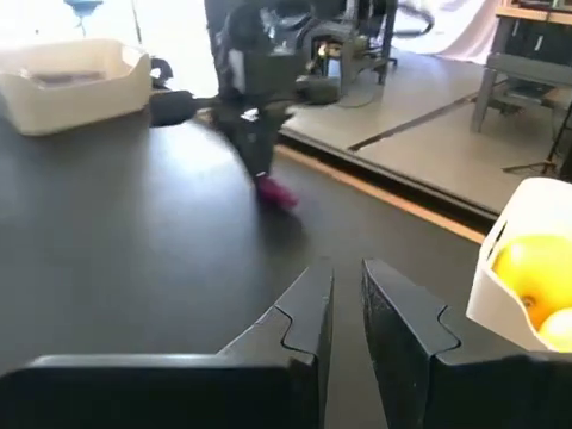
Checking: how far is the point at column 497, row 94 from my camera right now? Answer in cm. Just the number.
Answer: 281.1
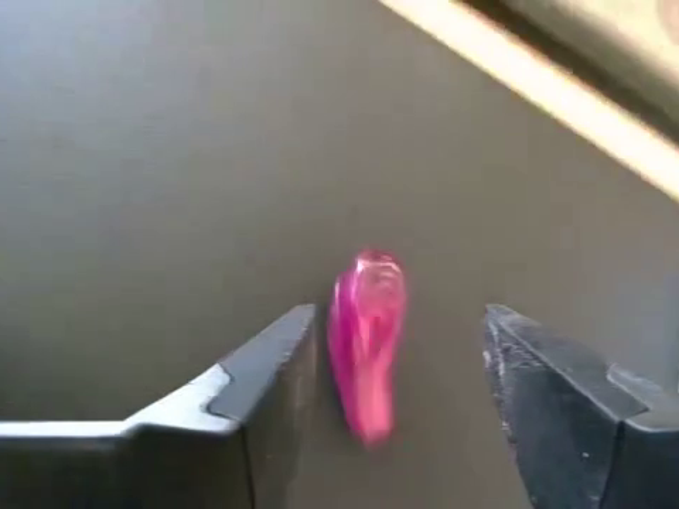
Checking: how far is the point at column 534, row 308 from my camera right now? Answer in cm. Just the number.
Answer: 22.7
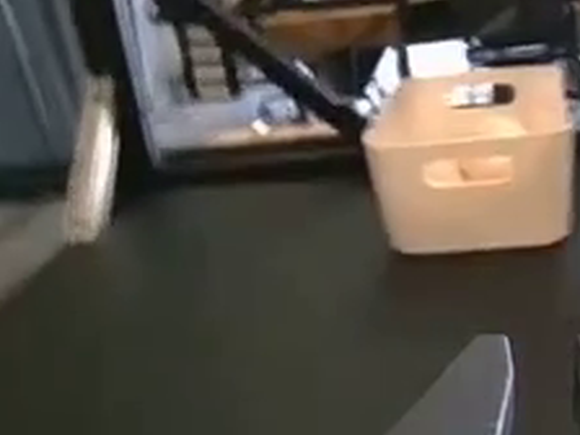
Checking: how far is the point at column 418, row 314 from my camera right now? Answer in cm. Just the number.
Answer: 47.1
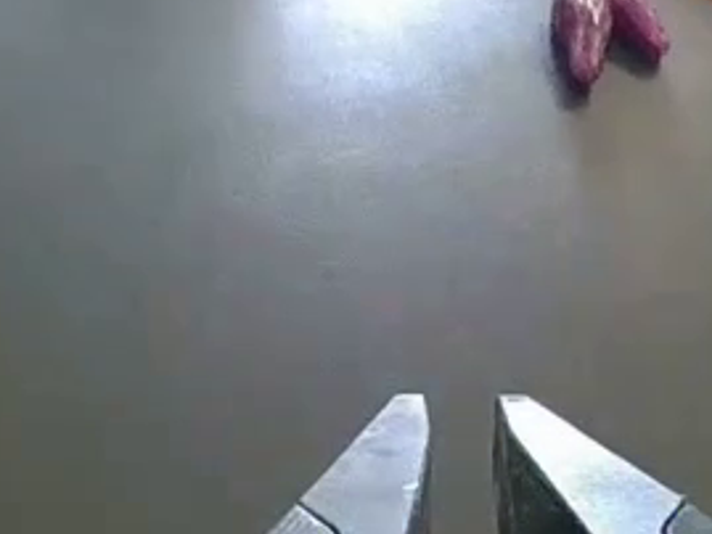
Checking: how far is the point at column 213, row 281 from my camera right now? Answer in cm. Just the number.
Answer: 23.3
